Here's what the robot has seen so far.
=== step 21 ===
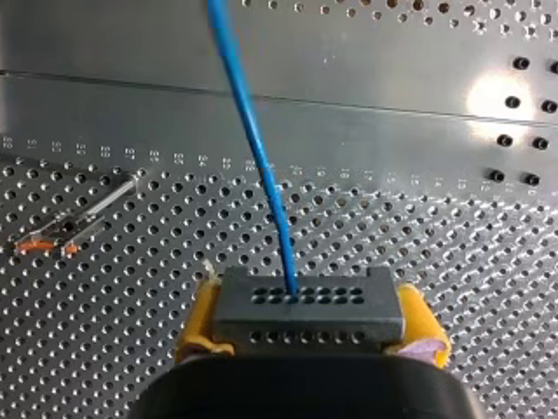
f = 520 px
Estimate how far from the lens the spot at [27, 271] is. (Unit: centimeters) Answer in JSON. {"result_cm": 47.9}
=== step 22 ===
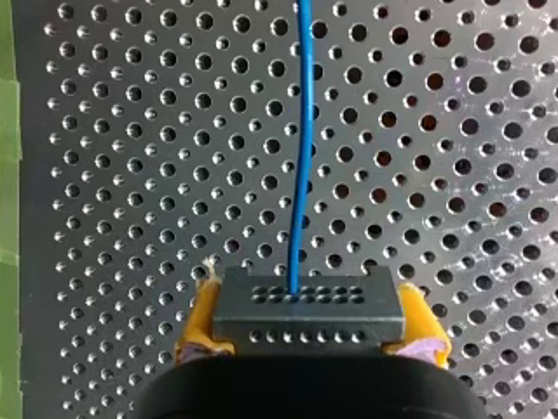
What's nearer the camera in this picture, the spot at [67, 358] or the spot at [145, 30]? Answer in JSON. {"result": "spot at [145, 30]"}
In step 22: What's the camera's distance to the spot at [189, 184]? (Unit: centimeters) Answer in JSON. {"result_cm": 30.3}
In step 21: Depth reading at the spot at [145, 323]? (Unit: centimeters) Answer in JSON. {"result_cm": 48.7}
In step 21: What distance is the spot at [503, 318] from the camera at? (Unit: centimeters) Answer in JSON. {"result_cm": 47.3}
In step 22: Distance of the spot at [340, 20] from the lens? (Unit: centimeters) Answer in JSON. {"result_cm": 26.3}
